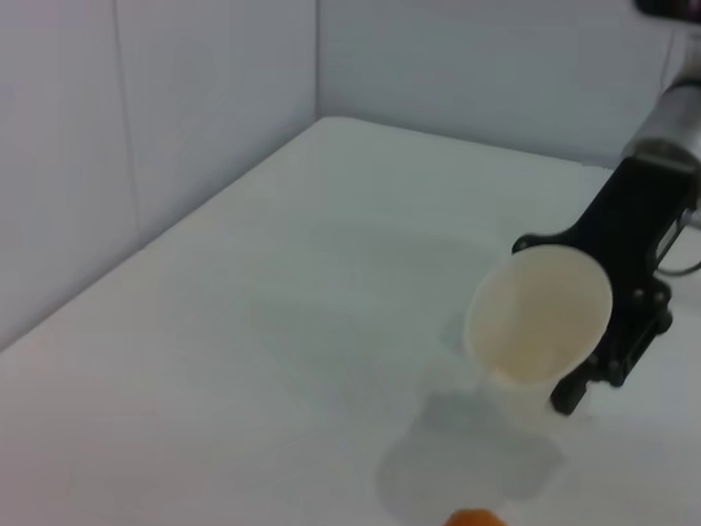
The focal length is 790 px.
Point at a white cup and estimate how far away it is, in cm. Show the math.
Pixel: (540, 311)
Edges: (481, 282), (582, 362)
Size in the image = √((582 − 481)² + (362 − 282)²) = 129 px
Physical size ≈ 5.9 cm
Depth = focal length × physical size / size in the image = 790 × 5.9 / 129 = 36.1 cm
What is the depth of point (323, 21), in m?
0.862
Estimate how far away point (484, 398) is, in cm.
52.0
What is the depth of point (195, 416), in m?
0.472
